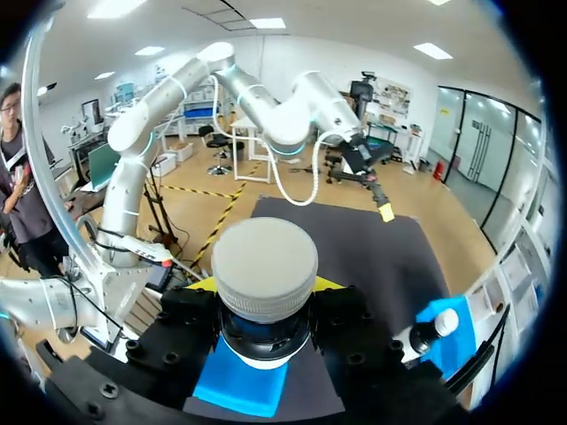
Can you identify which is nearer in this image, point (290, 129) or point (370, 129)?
point (290, 129)

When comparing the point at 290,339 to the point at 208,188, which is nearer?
the point at 290,339

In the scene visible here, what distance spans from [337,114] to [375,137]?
3.960 m

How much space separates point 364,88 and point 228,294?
101.10 inches

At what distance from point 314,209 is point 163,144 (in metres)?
3.420

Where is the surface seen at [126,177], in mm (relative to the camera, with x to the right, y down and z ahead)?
(-405, -82, 396)

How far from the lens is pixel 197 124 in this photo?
147.51 inches

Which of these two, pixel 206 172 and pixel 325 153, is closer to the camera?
pixel 206 172

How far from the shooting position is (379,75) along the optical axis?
2.848 metres

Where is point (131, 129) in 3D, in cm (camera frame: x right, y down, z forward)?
(-36.3, -19.9, 34.8)

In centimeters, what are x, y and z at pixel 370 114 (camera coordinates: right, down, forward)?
(219.0, -208.4, 342.7)

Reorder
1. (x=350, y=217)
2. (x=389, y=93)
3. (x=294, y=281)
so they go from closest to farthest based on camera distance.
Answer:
(x=294, y=281), (x=350, y=217), (x=389, y=93)

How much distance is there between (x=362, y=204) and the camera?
212.6 cm

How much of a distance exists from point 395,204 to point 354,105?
4.576 ft

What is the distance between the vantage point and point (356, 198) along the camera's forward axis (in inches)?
87.59

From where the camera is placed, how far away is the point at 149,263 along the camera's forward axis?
18.51 inches

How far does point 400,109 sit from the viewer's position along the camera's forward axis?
10.311 ft

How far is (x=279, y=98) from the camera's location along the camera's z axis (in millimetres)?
3601

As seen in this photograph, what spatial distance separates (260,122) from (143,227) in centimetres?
169.3

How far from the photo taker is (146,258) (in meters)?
0.478

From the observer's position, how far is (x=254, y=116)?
1.562 feet

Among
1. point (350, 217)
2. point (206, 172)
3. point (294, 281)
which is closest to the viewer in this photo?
point (294, 281)

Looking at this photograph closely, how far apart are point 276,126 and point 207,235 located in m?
1.370
